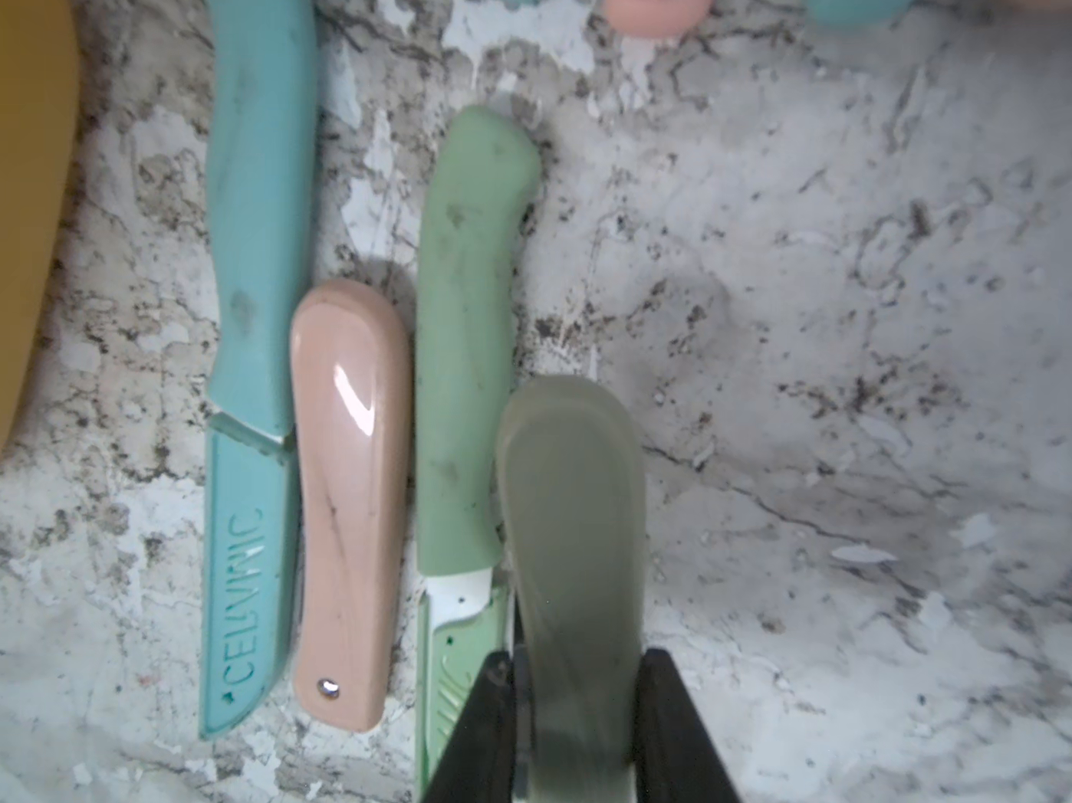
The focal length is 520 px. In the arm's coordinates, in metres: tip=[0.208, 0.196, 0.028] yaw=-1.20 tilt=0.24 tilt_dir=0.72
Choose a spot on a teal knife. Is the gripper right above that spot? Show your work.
Teal knife: pixel (258, 252)
Where the gripper would land: (565, 684)
Error right in the picture ≈ -0.059 m
Error up in the picture ≈ 0.071 m
Picture right, in the arm's axes = (cos(yaw), sin(yaw)) = (cos(-1.20), sin(-1.20)) = (0.362, -0.932)
Picture up, in the arm's axes = (-sin(yaw), cos(yaw)) = (0.932, 0.362)
Move = error right * picture right + error up * picture up = -0.059 * (0.362, -0.932) + 0.071 * (0.932, 0.362) = (0.045, 0.081) m
New position = tip + move = (0.208, 0.196) + (0.045, 0.081) = (0.253, 0.277) m
Distance to move = sqrt(0.045^2 + 0.081^2) = 0.093 m
Lined up (within 0.02 m)? 0.093 >= 0.02, so no
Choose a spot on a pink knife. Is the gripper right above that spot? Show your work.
Pink knife: pixel (350, 489)
Where the gripper would land: (565, 684)
Error right in the picture ≈ -0.045 m
Error up in the picture ≈ 0.027 m
Picture right, in the arm's axes = (cos(yaw), sin(yaw)) = (cos(-1.20), sin(-1.20)) = (0.362, -0.932)
Picture up, in the arm's axes = (-sin(yaw), cos(yaw)) = (0.932, 0.362)
Move = error right * picture right + error up * picture up = -0.045 * (0.362, -0.932) + 0.027 * (0.932, 0.362) = (0.009, 0.052) m
New position = tip + move = (0.208, 0.196) + (0.009, 0.052) = (0.217, 0.248) m
Distance to move = sqrt(0.009^2 + 0.052^2) = 0.053 m
Lined up (within 0.02 m)? 0.053 >= 0.02, so no
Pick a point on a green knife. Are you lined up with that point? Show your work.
Green knife: pixel (469, 332)
Where the gripper would land: (565, 684)
Error right in the picture ≈ -0.019 m
Error up in the picture ≈ 0.058 m
Picture right, in the arm's axes = (cos(yaw), sin(yaw)) = (cos(-1.20), sin(-1.20)) = (0.362, -0.932)
Picture up, in the arm's axes = (-sin(yaw), cos(yaw)) = (0.932, 0.362)
Move = error right * picture right + error up * picture up = -0.019 * (0.362, -0.932) + 0.058 * (0.932, 0.362) = (0.047, 0.039) m
New position = tip + move = (0.208, 0.196) + (0.047, 0.039) = (0.255, 0.235) m
Distance to move = sqrt(0.047^2 + 0.039^2) = 0.061 m
Lined up (within 0.02 m)? 0.061 >= 0.02, so no
